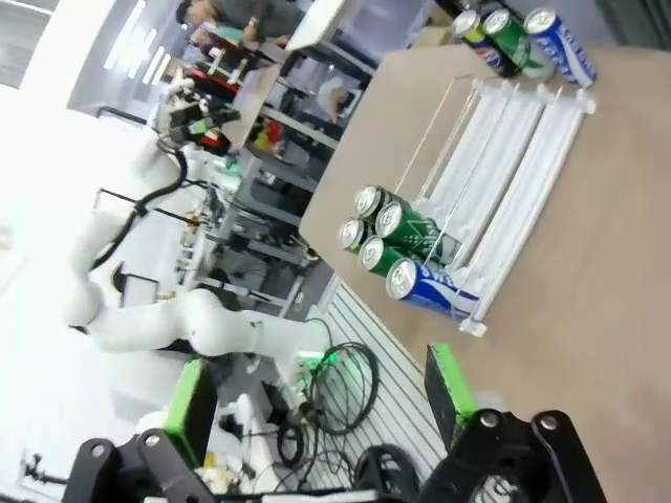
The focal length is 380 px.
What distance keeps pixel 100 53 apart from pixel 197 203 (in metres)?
2.682

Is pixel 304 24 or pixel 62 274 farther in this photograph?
pixel 304 24

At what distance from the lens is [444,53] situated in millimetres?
757

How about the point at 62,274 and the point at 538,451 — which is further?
the point at 62,274

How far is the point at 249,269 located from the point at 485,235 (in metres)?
3.084

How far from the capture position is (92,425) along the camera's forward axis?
6.663 ft

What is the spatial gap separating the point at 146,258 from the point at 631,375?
3.089 meters

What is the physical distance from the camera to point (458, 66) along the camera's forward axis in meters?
0.702

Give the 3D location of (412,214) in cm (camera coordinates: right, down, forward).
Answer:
(10.3, -6.6, 51.0)

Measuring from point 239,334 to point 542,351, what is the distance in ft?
2.235

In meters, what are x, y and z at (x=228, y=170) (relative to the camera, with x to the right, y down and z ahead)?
(-0.844, -0.716, 2.825)

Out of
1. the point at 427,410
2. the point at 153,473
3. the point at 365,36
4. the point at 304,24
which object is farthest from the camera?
the point at 365,36

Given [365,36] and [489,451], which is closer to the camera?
[489,451]

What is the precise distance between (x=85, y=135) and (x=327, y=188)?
3738mm

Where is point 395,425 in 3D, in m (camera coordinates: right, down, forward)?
(0.126, 0.350, 0.760)

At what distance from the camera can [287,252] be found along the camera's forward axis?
9.461ft

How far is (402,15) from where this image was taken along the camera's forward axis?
302.0 centimetres

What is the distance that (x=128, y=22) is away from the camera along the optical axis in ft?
11.906

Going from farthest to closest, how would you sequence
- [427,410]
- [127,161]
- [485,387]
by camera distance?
[127,161]
[427,410]
[485,387]

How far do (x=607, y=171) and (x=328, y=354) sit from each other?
786mm

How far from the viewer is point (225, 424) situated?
47.38 inches

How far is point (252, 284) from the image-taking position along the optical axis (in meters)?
3.494

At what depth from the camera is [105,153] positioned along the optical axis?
3.491 m
